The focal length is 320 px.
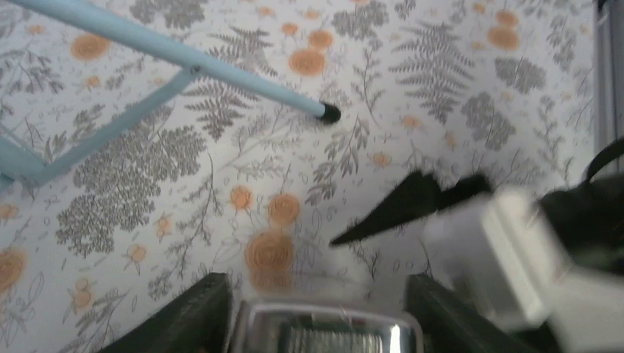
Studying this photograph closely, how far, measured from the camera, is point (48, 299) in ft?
0.772

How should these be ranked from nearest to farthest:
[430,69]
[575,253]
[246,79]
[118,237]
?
[575,253] → [246,79] → [118,237] → [430,69]

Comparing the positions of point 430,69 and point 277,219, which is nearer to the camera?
point 277,219

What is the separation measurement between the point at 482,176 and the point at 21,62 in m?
0.444

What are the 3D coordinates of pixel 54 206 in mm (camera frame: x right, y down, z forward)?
(-219, 26, 266)

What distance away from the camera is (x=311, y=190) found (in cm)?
28.8

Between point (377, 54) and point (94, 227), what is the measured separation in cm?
33.3

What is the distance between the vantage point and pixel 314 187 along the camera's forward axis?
290 millimetres

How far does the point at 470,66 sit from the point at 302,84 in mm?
200

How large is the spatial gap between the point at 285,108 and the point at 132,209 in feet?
0.555

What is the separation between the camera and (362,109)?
0.332 m

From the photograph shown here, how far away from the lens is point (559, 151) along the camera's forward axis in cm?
32.4

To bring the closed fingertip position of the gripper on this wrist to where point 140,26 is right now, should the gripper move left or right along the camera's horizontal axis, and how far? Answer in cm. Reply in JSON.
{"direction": "left", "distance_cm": 9.4}

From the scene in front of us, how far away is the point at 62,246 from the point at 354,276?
236 millimetres

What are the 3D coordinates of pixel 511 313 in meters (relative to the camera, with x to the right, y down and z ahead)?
(0.063, 0.043, 0.099)

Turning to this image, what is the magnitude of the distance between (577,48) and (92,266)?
57.4 cm

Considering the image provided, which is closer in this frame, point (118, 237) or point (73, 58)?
point (118, 237)

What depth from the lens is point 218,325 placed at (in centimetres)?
8.5

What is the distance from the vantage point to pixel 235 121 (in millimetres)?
315

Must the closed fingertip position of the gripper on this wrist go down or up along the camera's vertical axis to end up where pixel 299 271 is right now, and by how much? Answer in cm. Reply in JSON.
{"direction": "down", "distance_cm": 4.2}

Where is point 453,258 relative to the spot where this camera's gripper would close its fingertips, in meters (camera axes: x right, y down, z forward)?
(0.049, -0.005, 0.019)

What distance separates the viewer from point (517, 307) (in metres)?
0.098

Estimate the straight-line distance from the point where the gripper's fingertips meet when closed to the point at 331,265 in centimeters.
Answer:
17.0

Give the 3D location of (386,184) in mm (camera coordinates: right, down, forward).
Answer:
(68, 8, 296)

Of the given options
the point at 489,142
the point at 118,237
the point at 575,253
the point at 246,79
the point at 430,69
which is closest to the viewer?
the point at 575,253

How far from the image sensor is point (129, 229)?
0.861 feet

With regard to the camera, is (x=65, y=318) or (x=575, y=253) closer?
(x=575, y=253)
